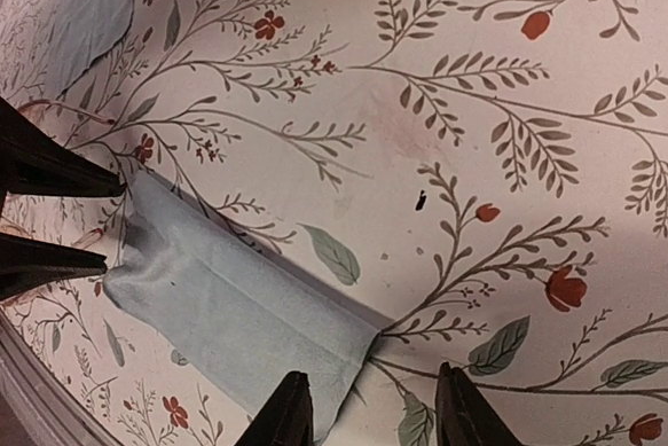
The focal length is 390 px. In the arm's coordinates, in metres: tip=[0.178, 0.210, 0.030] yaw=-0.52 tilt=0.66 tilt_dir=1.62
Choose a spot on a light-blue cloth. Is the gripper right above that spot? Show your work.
Light-blue cloth: at (248, 323)
Where the gripper would land: (402, 358)
Gap right in the image ≈ -0.058 m
Gap up in the image ≈ 0.007 m
Image right, in the arm's axes = (cos(yaw), sin(yaw)) = (cos(-0.52), sin(-0.52)) = (0.868, -0.497)
Image up, in the arm's axes = (-sin(yaw), cos(yaw)) = (0.497, 0.868)
Move = gap right * image right + gap up * image up = -0.058 * (0.868, -0.497) + 0.007 * (0.497, 0.868) = (-0.047, 0.035) m
Goal = tip + move = (0.178, 0.210) + (-0.047, 0.035) = (0.131, 0.245) m
Distance to move = sqrt((-0.047)^2 + 0.035^2) = 0.059 m
Lined up (within 0.02 m)? 0.059 >= 0.02, so no
